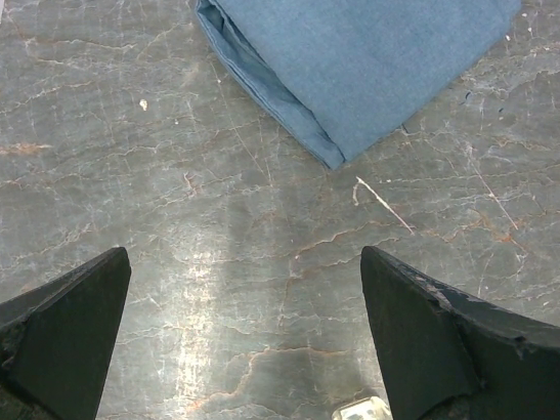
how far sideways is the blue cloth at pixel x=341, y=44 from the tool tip right: 0.080 metres
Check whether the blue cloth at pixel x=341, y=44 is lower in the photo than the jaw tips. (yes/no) no
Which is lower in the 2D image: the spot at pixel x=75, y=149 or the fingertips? the fingertips
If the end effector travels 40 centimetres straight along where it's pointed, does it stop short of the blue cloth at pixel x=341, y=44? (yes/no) no
